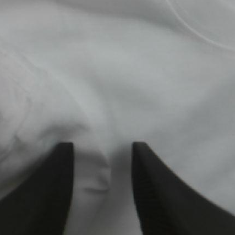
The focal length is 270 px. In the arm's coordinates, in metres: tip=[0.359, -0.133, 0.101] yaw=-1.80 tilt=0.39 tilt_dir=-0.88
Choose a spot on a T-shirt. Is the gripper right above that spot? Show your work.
T-shirt: at (148, 54)
Spot straight below the gripper: (99, 153)
Gap right in the picture ≈ 0.028 m
Gap up in the picture ≈ 0.049 m
Picture right, in the arm's axes = (cos(yaw), sin(yaw)) = (cos(-1.80), sin(-1.80)) = (-0.227, -0.974)
Picture up, in the arm's axes = (-sin(yaw), cos(yaw)) = (0.974, -0.227)
Move = gap right · picture right + gap up · picture up = 0.028 · (-0.227, -0.974) + 0.049 · (0.974, -0.227) = (0.041, -0.038) m
New position = tip + move = (0.359, -0.133) + (0.041, -0.038) = (0.400, -0.171) m
Length of the move = √(0.041² + (-0.038)²) = 0.056 m
Lined up (within 0.02 m)? 0.056 ≥ 0.02, so no
